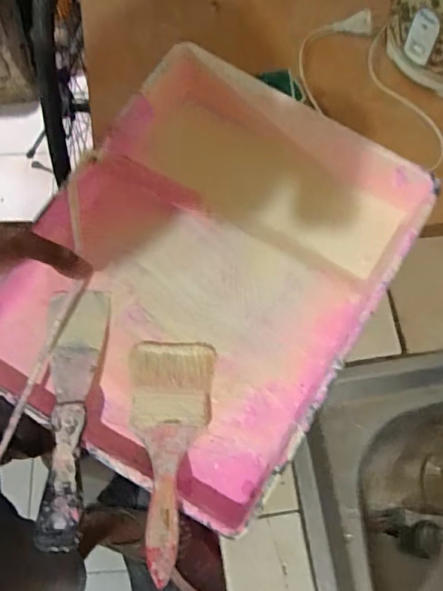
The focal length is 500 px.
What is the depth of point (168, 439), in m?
0.361
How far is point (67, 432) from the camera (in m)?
0.357
